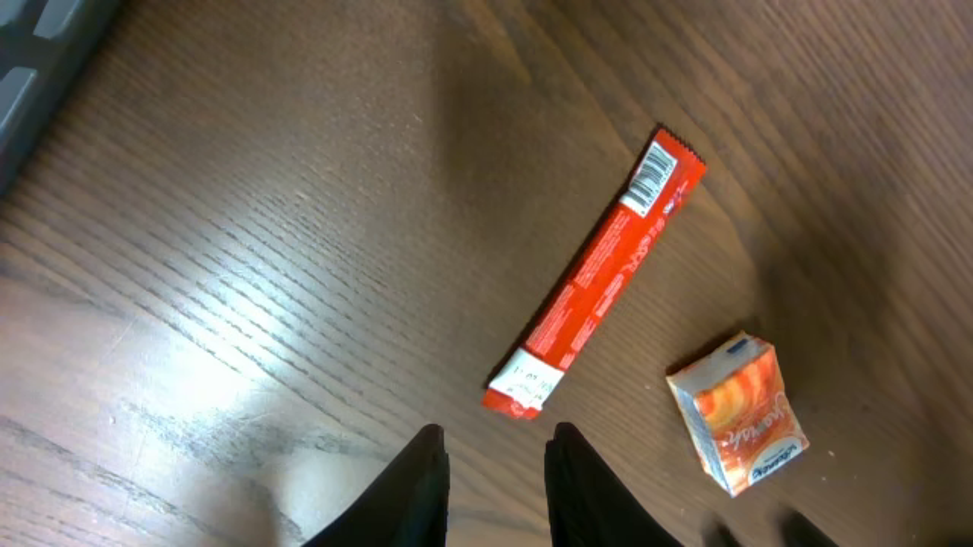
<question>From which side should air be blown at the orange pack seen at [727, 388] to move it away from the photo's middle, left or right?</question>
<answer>left</answer>
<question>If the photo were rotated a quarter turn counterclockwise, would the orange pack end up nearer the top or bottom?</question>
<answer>top</answer>
